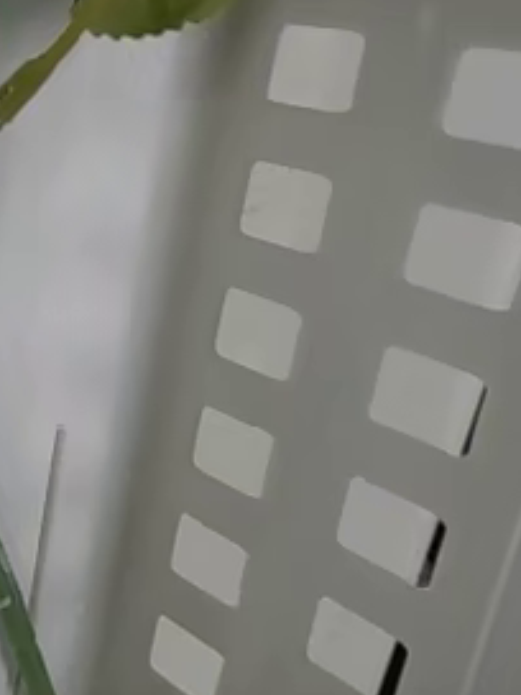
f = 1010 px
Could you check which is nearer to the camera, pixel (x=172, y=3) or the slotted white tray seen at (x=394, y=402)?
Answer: Between pixel (x=172, y=3) and the slotted white tray seen at (x=394, y=402), the lens is nearest to pixel (x=172, y=3).
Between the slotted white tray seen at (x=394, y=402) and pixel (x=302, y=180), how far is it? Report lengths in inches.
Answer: The real-world distance between pixel (x=302, y=180) and the slotted white tray seen at (x=394, y=402) is approximately 1.8 inches.
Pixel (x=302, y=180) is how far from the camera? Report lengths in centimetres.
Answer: From the viewpoint of this photo, pixel (x=302, y=180) is 19.0 centimetres away.
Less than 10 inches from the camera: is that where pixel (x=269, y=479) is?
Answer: yes
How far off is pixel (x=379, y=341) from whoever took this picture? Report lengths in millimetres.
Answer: Pixel (x=379, y=341) has a depth from the camera of 181 millimetres.
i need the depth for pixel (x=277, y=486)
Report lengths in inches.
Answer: The range from the camera to pixel (x=277, y=486) is 7.7 inches.
